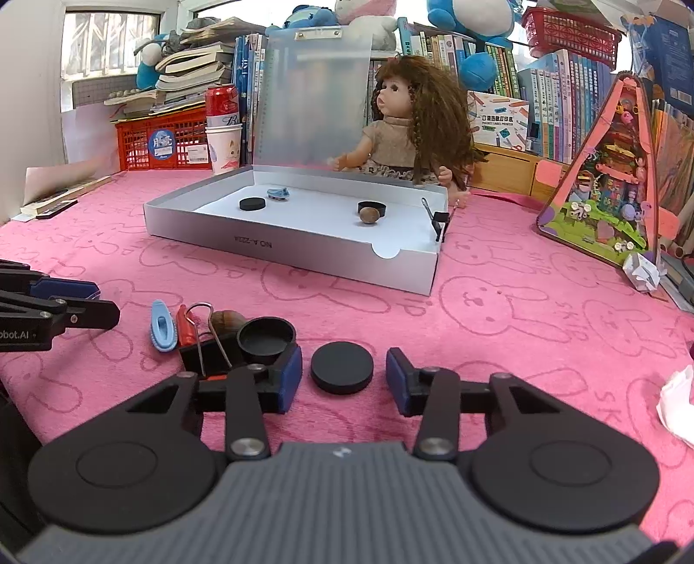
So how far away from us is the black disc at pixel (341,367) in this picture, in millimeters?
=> 152
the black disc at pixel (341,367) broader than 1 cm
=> Yes.
